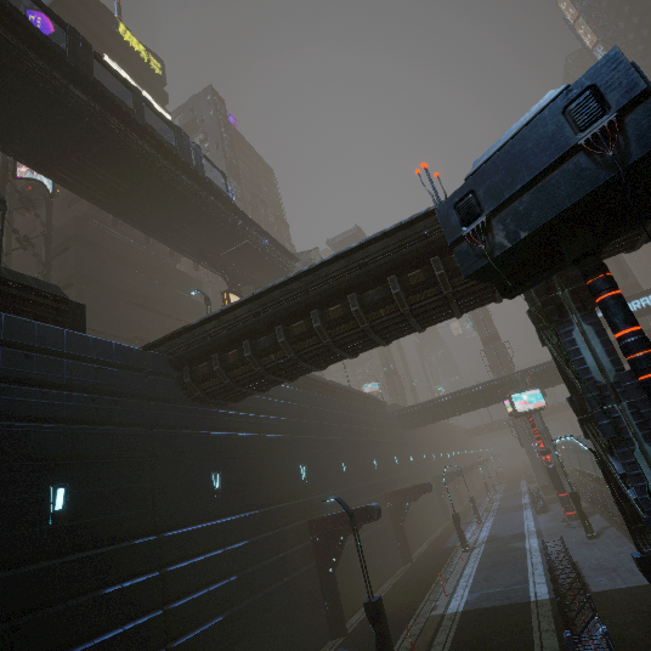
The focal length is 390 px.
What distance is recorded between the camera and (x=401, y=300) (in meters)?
11.4

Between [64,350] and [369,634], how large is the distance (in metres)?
16.1

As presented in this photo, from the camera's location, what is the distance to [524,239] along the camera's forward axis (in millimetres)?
4841

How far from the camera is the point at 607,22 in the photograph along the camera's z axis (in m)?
65.4

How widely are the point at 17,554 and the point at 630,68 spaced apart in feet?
43.5

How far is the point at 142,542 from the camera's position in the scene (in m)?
10.9

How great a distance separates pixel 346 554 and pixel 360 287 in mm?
16016

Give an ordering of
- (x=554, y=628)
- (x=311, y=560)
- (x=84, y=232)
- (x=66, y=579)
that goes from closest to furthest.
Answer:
(x=66, y=579) → (x=554, y=628) → (x=311, y=560) → (x=84, y=232)

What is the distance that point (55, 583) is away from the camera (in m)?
8.71

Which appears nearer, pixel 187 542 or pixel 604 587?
pixel 187 542

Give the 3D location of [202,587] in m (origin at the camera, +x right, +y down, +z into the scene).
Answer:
(-3.90, 8.35, 12.16)

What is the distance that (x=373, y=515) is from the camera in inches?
672

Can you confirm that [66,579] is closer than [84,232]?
Yes

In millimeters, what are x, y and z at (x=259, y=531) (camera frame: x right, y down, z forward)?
(-2603, 8203, 15199)

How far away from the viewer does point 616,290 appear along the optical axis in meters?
4.28

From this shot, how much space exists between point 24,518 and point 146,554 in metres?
3.31

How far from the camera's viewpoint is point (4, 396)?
940 cm

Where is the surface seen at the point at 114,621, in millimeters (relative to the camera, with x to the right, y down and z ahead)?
(-5153, 7271, 9427)

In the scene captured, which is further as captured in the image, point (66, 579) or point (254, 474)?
point (254, 474)

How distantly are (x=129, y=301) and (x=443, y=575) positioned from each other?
28.6m

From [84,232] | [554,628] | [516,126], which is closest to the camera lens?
[516,126]

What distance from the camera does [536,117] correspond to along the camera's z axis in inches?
186

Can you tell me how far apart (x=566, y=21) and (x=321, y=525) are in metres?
104
